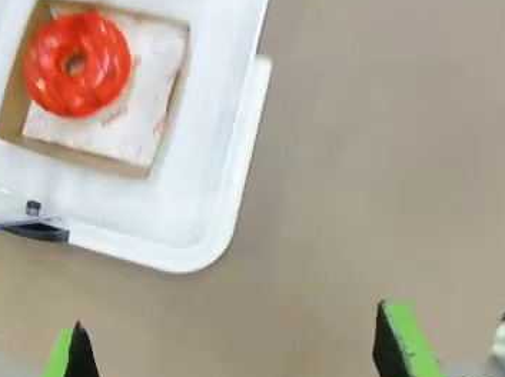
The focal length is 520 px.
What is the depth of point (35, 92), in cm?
40.7
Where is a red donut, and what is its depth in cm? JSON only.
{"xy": [77, 57], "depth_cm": 41.6}
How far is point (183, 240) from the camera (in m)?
0.412
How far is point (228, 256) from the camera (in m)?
0.418
